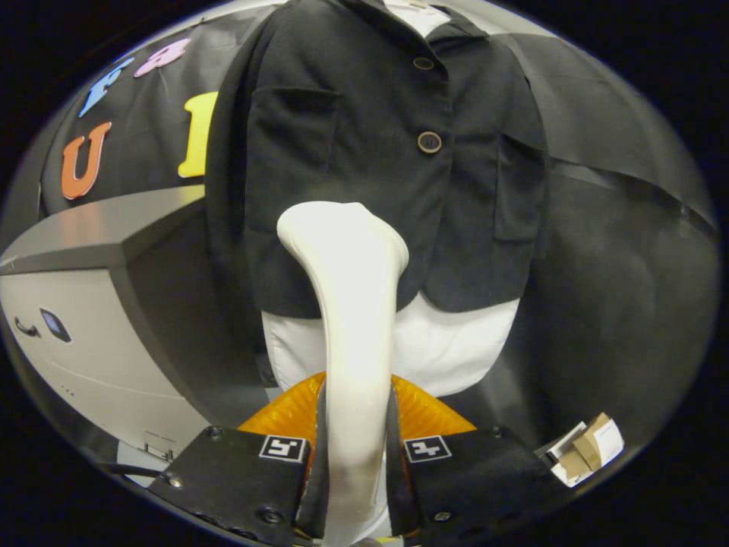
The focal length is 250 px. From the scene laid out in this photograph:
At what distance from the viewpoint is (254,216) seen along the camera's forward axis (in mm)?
191

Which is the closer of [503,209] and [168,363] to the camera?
[168,363]

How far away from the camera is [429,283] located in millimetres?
246

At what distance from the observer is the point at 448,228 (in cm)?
23.2

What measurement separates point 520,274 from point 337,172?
26.3 cm

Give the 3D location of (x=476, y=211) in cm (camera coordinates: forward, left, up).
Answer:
(22.8, -11.6, 7.4)

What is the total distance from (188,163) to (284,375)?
24.68 inches

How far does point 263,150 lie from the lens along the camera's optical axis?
0.556 feet

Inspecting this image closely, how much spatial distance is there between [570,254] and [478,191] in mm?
432

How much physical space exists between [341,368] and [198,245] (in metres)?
0.191

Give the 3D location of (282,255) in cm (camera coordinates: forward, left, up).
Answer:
(20.5, 7.2, 1.8)

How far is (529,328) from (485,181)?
23.81 inches

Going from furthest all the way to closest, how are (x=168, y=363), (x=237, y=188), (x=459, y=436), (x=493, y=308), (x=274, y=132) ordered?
1. (x=493, y=308)
2. (x=237, y=188)
3. (x=274, y=132)
4. (x=168, y=363)
5. (x=459, y=436)

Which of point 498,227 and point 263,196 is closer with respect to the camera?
point 263,196

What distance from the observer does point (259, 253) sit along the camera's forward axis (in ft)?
0.664

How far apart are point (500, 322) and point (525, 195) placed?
19.8 cm

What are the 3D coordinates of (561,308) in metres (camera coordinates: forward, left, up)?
(0.472, -0.512, -0.102)

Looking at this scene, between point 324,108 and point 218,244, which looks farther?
point 218,244

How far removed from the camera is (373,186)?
191mm

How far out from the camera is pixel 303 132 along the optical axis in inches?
6.45

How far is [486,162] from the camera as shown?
210 millimetres

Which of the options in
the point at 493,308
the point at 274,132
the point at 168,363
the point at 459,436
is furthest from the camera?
the point at 493,308

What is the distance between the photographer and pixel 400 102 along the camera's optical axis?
0.161 meters
